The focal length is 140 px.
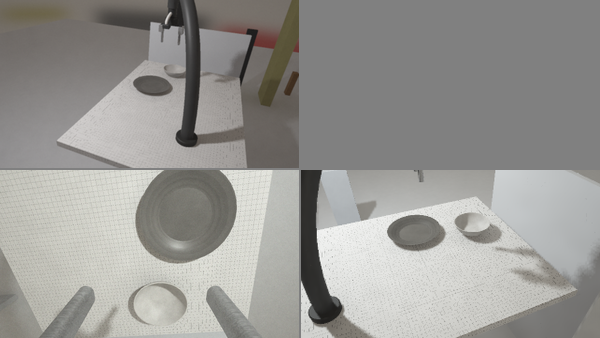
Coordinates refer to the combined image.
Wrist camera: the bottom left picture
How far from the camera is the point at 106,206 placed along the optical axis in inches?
14.04

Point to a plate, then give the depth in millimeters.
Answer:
[188,213], 352 millimeters

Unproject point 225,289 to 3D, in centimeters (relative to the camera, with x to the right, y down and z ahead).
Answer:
(22.8, 10.6, 43.0)

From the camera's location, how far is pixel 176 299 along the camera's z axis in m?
0.43

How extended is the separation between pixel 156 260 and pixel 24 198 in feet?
1.21

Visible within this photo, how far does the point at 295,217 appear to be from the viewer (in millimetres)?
1103

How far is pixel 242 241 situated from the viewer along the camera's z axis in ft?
1.24

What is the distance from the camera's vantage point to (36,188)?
347mm

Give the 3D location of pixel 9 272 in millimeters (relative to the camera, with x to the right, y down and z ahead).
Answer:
(-1333, 176, 1364)

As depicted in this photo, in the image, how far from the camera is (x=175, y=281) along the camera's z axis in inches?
16.78

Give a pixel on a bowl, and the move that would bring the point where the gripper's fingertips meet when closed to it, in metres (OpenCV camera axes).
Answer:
(160,303), offset (0.035, 0.126, 0.341)

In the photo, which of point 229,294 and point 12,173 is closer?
point 12,173

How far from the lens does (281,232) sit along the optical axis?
1146 millimetres

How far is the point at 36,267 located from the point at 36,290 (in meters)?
0.09

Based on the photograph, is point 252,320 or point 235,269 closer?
point 235,269

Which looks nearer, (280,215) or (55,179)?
(55,179)

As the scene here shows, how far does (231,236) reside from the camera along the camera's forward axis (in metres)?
0.37

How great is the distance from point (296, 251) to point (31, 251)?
1.75m

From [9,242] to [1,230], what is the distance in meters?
0.03
